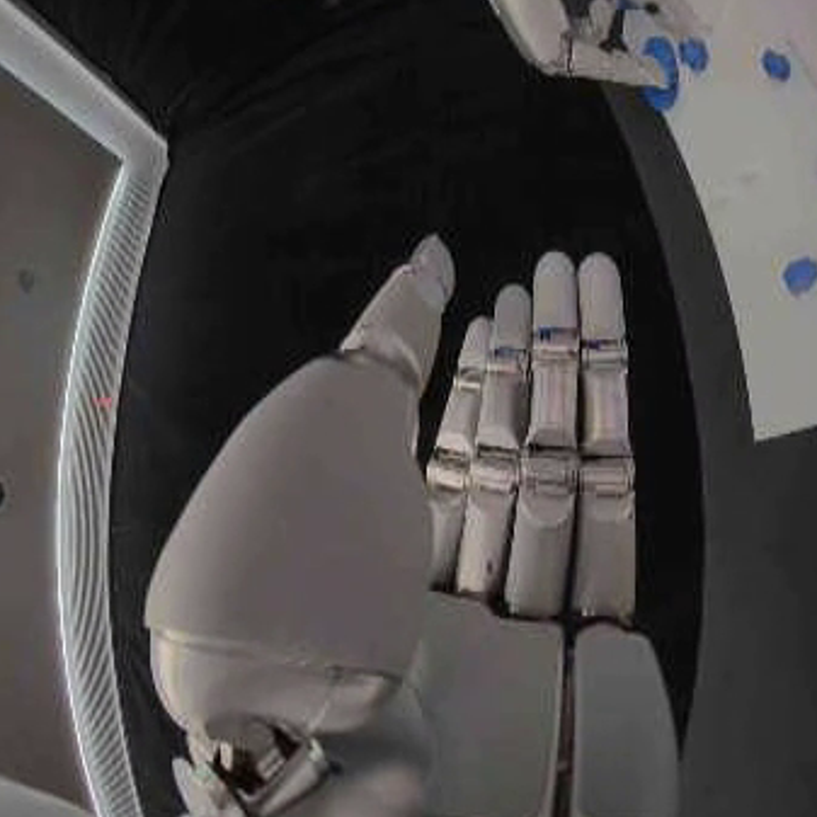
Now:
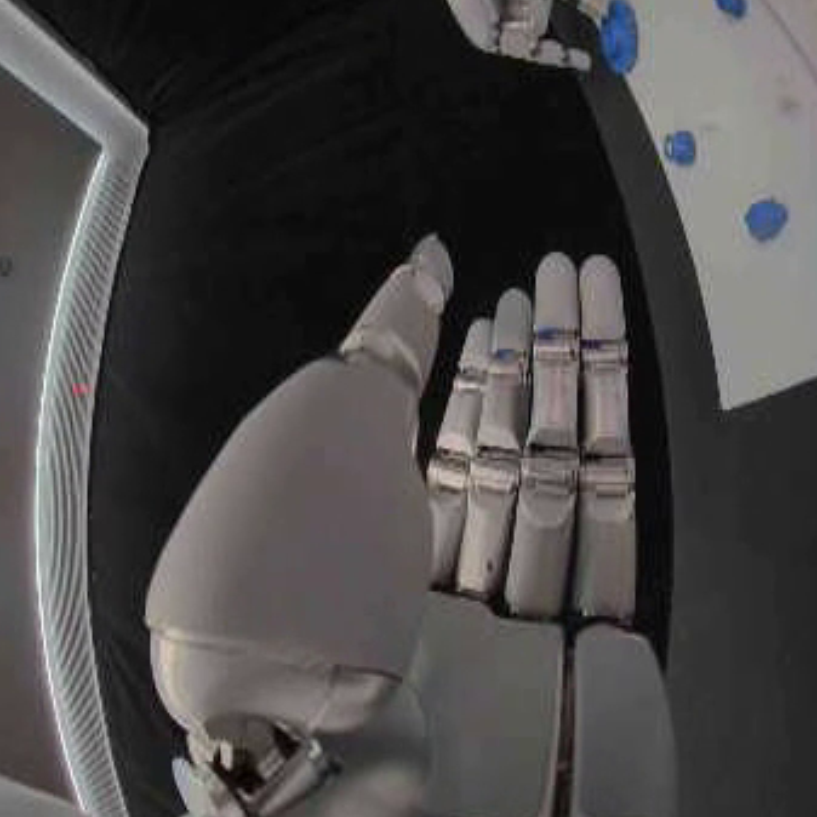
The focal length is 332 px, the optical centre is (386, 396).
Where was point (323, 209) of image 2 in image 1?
[349, 229]
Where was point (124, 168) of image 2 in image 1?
[145, 182]
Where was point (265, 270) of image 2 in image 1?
[291, 288]
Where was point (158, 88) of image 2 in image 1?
[177, 102]
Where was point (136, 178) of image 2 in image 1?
[157, 191]
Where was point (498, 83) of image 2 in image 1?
[521, 102]
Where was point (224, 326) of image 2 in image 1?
[249, 344]
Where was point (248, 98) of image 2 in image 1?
[269, 113]
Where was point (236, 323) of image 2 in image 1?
[261, 341]
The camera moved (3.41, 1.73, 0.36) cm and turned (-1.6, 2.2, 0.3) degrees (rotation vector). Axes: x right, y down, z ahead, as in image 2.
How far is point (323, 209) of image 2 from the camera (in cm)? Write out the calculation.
Same point in image 1: (349, 229)
Lens distortion: too large to triangulate
Depth by eye ≈ 78.4 cm
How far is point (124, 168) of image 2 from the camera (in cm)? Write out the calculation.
Same point in image 1: (145, 182)
Lens distortion: too large to triangulate
Depth by eye ≈ 124.7 cm
